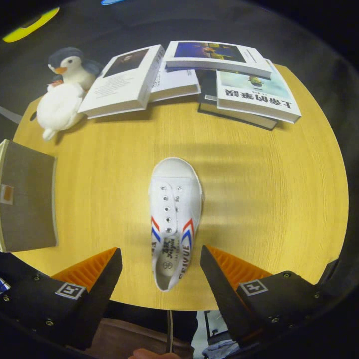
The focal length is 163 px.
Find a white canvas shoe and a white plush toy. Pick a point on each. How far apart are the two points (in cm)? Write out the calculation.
White canvas shoe: at (174, 219), depth: about 23.2 cm
White plush toy: at (58, 109), depth: about 29.6 cm
Gap in the image plane: about 37.5 cm
Depth gap = 29.6 - 23.2 = 6.4 cm
Total distance = sqrt(gap in the image plane^2 + depth gap^2) = sqrt(37.5^2 + 6.4^2) = 38.0 cm
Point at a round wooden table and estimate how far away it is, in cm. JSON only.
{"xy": [260, 189], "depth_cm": 25.6}
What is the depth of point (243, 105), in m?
0.226
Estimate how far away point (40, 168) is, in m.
0.320
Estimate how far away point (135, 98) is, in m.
0.244
